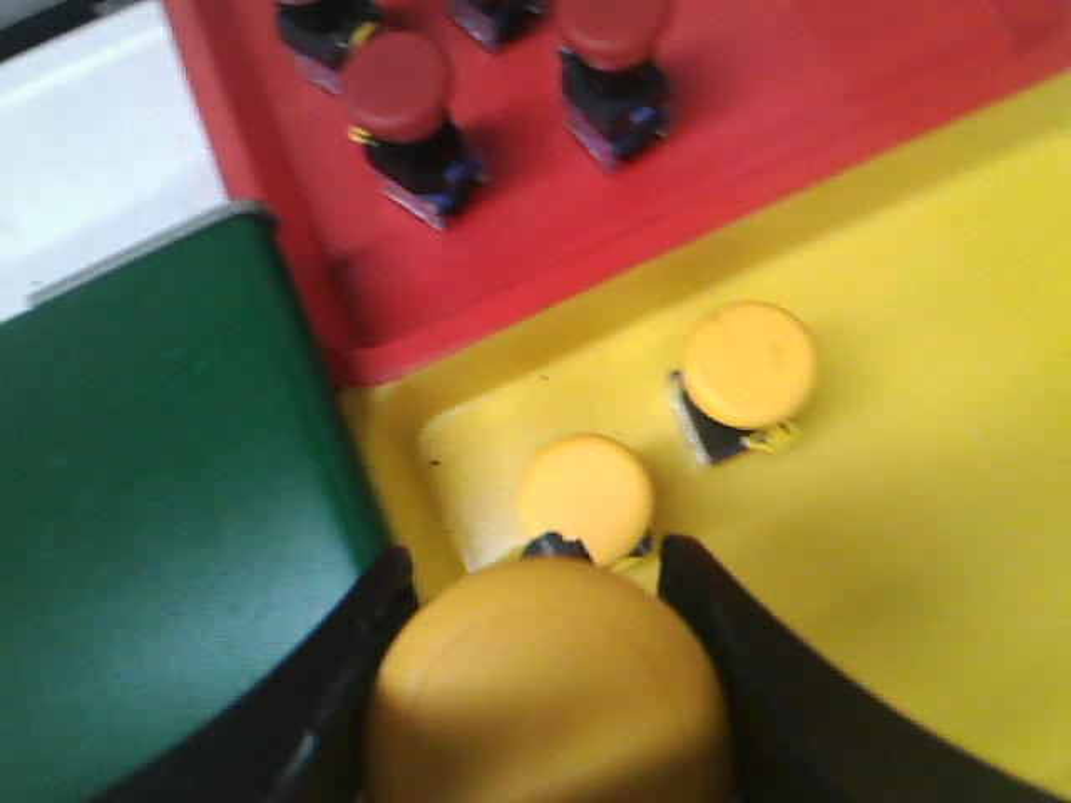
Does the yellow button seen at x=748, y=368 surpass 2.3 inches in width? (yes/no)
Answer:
no
